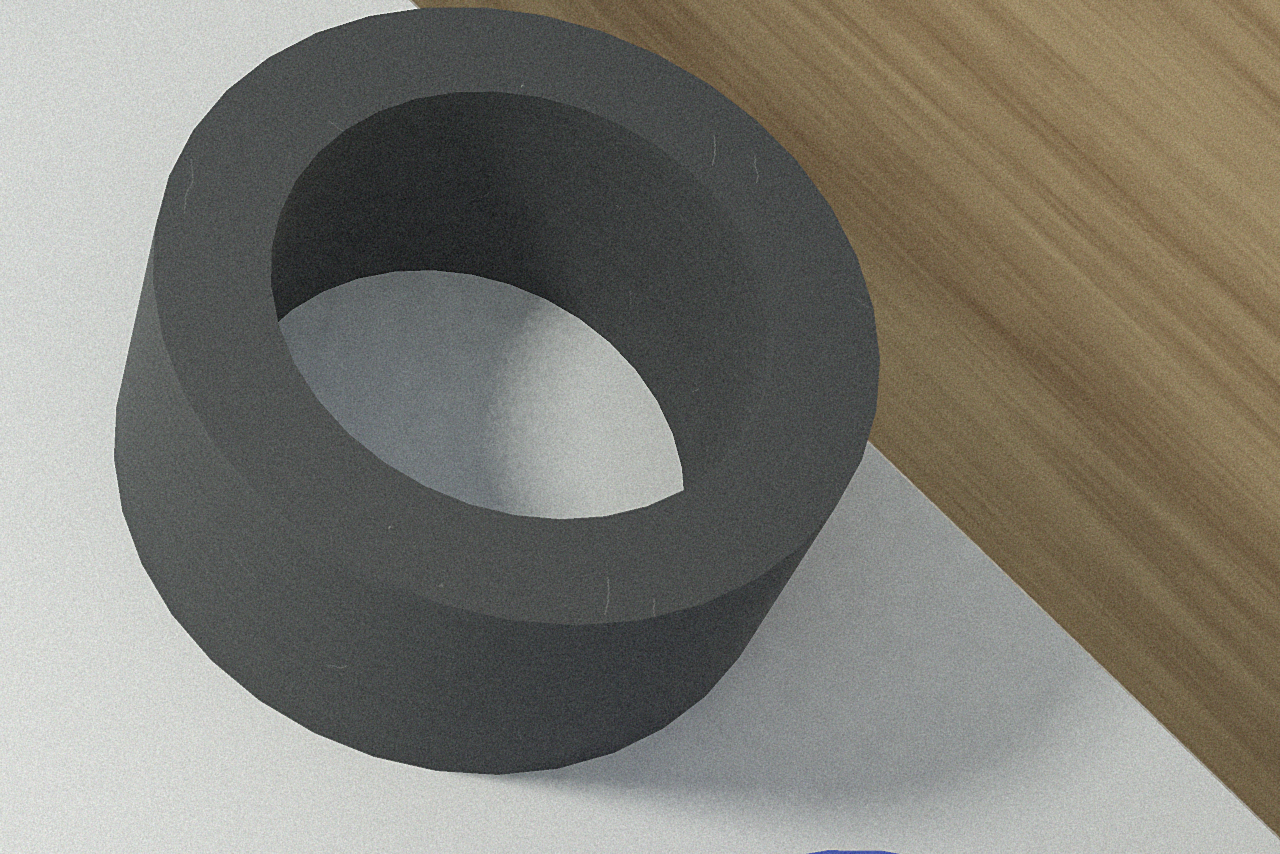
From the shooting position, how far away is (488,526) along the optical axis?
386mm

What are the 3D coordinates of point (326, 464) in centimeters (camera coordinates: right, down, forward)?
(-4.3, 0.5, 38.4)

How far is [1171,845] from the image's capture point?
446 millimetres

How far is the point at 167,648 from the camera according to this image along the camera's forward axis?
1.367 ft

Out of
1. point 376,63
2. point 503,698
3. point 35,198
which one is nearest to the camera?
point 503,698

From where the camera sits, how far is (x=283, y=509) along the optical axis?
379mm

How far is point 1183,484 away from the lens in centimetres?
91.0

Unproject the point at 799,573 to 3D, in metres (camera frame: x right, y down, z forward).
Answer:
(0.026, 0.024, 0.455)

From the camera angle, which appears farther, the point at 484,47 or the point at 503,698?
the point at 484,47

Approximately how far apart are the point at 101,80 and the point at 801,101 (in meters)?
0.50

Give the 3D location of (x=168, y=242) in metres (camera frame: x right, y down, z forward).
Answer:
(-0.067, -0.026, 0.397)

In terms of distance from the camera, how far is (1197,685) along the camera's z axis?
3.139 feet

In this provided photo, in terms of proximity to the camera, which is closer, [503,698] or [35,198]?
[503,698]

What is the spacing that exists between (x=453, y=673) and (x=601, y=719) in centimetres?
3.0

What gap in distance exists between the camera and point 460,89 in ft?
1.40

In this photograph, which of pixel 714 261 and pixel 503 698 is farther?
pixel 714 261

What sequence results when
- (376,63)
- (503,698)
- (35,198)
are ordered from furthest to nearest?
(35,198) → (376,63) → (503,698)

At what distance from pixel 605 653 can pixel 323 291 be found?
99 mm

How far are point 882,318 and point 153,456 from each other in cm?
58.9

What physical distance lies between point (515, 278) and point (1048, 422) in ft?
1.63

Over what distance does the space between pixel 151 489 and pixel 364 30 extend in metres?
0.08

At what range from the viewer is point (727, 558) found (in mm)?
394

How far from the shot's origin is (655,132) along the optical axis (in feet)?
1.42
